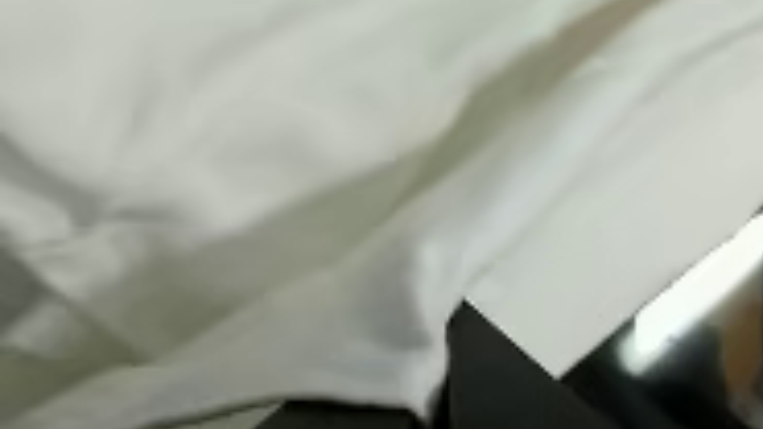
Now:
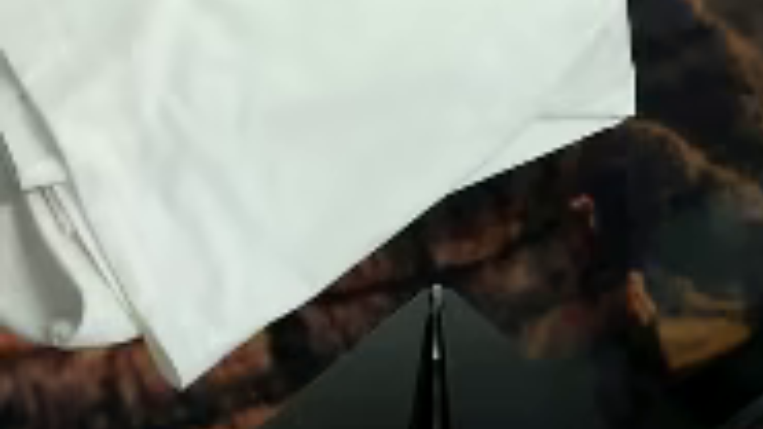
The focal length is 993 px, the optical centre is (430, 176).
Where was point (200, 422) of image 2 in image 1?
out of view
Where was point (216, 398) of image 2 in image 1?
out of view
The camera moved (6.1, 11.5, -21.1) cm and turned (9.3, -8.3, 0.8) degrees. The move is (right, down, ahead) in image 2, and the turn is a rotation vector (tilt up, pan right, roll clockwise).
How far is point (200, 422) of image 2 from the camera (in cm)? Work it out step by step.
In image 1: out of view, so can't triangulate
Depth by eye ≈ 44.4 cm
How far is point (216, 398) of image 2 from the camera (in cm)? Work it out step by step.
In image 1: out of view, so can't triangulate
Depth by eye ≈ 44.8 cm
